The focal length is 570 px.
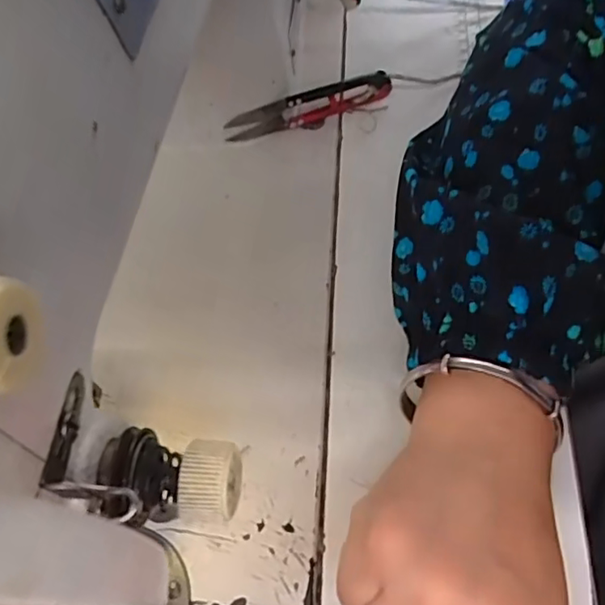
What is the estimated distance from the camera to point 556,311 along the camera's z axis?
0.735 ft

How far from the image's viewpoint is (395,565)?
0.587 ft

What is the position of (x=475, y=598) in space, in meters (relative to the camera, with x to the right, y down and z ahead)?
(0.051, 0.087, 0.169)

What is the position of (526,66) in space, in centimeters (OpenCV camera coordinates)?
(10.0, -10.5, 25.6)

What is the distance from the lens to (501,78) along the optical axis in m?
0.262

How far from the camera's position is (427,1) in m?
0.378

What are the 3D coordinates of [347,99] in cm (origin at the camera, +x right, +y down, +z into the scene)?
(2.8, -12.7, 36.0)

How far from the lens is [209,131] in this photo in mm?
344

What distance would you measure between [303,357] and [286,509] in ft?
0.246

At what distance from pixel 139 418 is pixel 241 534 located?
7.4 centimetres

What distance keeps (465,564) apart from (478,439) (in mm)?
52

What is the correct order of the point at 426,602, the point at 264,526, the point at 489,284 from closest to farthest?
the point at 426,602, the point at 489,284, the point at 264,526

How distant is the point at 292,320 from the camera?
1.001ft

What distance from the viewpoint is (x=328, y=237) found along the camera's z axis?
0.325 meters

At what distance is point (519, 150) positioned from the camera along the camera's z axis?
24.9cm

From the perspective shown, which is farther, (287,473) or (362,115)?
(362,115)

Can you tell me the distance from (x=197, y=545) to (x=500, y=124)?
232mm

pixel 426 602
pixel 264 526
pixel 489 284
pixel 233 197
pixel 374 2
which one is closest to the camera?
pixel 426 602

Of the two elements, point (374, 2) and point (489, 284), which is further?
point (374, 2)

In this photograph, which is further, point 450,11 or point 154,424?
point 450,11

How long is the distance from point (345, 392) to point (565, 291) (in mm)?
113

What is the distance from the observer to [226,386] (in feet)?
0.959

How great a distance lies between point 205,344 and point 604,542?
32.0cm
